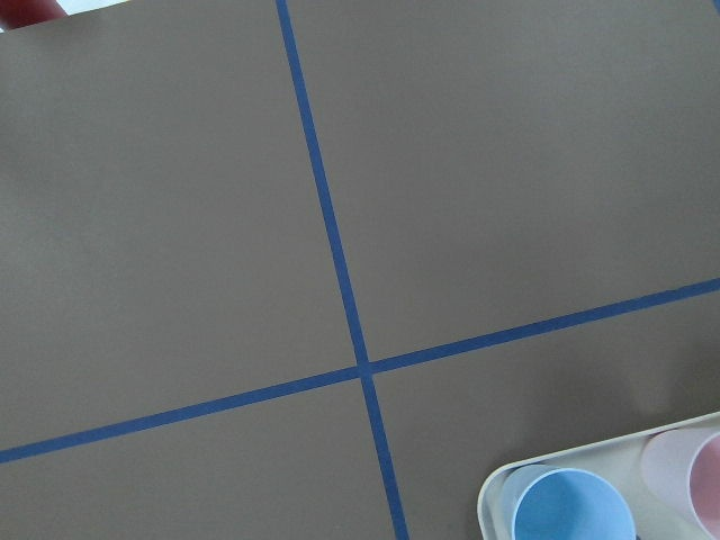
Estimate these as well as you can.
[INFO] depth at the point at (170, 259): 46cm
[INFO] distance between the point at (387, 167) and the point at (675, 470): 32cm
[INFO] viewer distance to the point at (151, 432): 43cm
